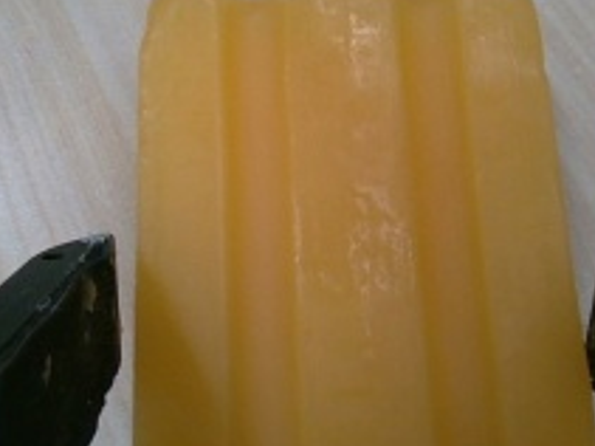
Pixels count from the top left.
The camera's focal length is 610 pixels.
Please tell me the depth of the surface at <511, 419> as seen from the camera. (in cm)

9.7 centimeters from the camera.

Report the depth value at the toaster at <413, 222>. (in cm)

I can't tell, because I don't see any toaster.

